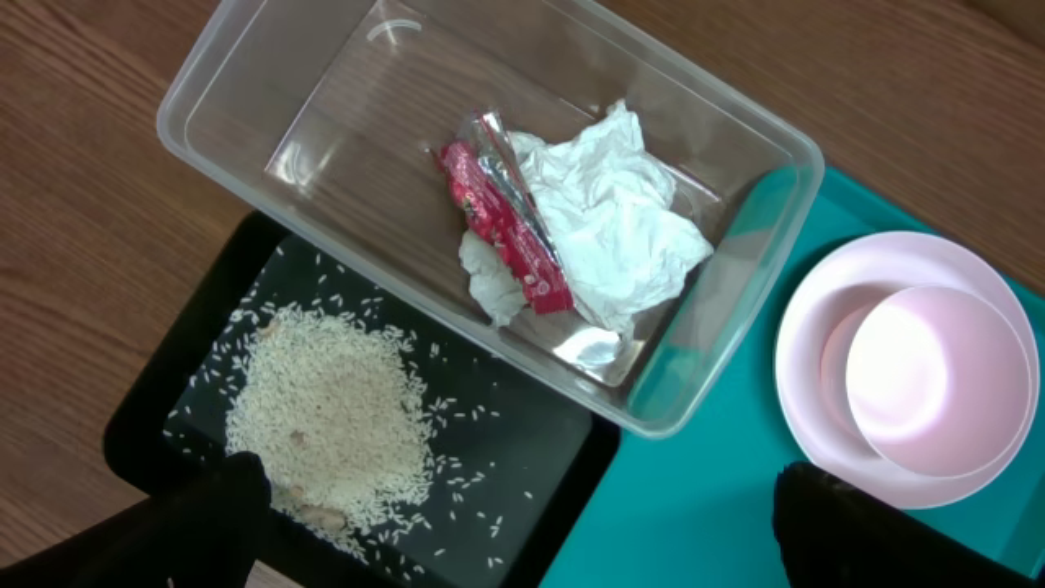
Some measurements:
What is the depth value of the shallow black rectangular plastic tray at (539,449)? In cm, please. 36 cm
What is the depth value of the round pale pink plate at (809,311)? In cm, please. 37 cm
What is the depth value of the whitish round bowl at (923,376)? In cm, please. 37 cm
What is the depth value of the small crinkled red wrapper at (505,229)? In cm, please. 32 cm
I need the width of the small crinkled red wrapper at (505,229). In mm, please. 40 mm
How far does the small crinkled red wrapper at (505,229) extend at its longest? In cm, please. 12 cm
